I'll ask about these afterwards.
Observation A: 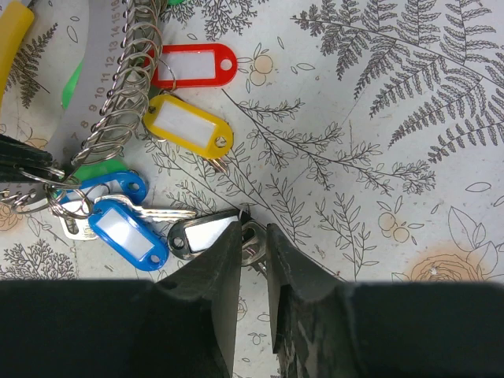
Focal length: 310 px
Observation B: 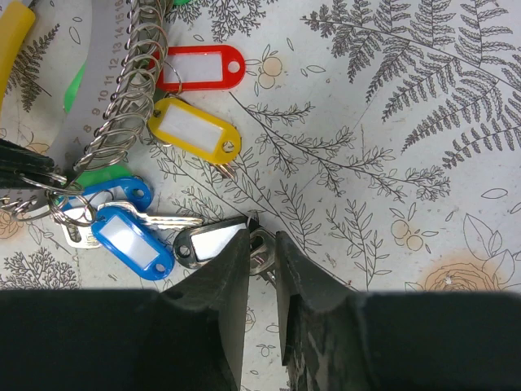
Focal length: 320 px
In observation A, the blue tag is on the left.
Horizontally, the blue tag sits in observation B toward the left.
